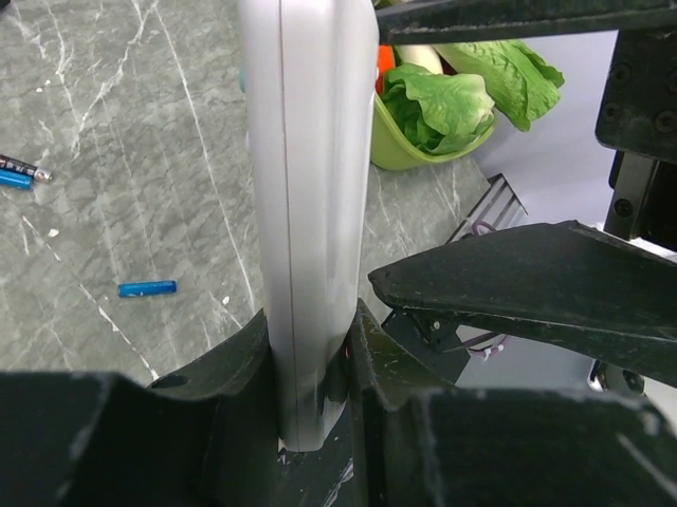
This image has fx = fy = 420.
Question: Can you tell how far point (349,264) is from the camera? (in cm)
Answer: ~9.0 cm

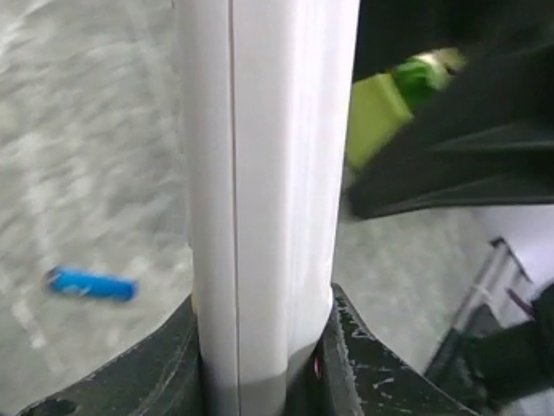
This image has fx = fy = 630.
Question: Can you tell how far point (363,342) is from the camera? (in cm)
Answer: ~10.4 cm

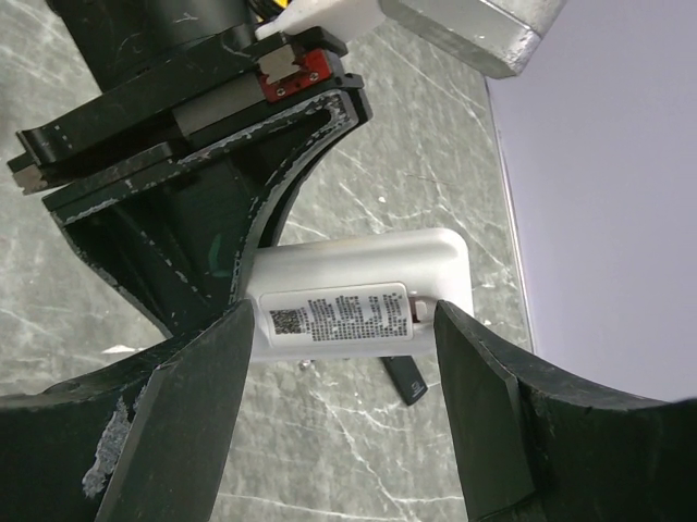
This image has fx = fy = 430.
Question: Can you tell how far point (437,21) is from the camera? (in cm)
Answer: ~10.4 cm

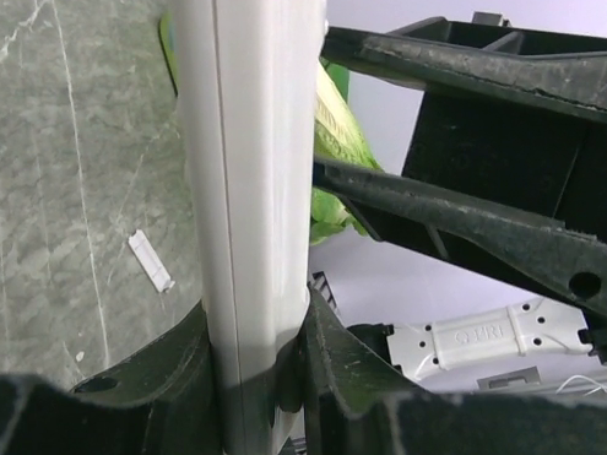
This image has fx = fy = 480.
Question: Can you tell how far point (271,180) is from the camera? (in cm)
Answer: ~7.3 cm

